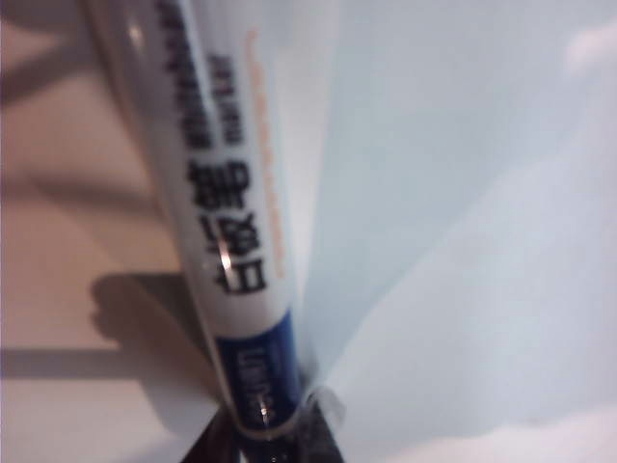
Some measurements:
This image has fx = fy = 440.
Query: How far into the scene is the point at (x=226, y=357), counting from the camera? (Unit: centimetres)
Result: 7.8 centimetres
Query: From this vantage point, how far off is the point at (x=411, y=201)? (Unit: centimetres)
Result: 7.5 centimetres
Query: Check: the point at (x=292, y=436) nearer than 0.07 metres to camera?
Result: nope
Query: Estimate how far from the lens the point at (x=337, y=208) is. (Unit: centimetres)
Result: 7.6 centimetres
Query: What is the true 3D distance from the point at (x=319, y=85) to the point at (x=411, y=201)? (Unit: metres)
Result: 0.026 metres
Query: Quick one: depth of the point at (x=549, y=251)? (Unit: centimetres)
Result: 8.4 centimetres
